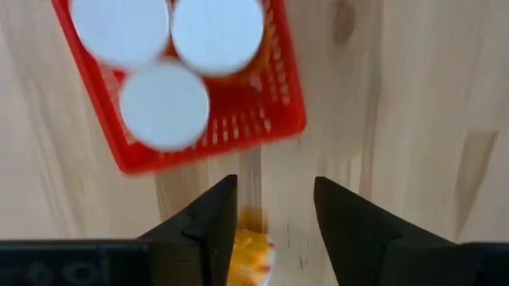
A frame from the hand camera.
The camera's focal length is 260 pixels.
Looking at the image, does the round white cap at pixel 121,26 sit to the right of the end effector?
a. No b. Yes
a.
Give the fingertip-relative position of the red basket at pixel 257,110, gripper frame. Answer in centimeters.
1.0 cm left, 1.6 cm up, 8.8 cm forward
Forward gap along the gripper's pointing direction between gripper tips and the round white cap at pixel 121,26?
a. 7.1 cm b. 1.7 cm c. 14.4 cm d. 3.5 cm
d.
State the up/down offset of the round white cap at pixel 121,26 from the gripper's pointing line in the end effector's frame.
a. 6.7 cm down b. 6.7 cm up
b.
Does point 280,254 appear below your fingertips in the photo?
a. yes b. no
a.
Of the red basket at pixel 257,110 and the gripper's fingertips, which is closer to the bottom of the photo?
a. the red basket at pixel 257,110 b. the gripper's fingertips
b.
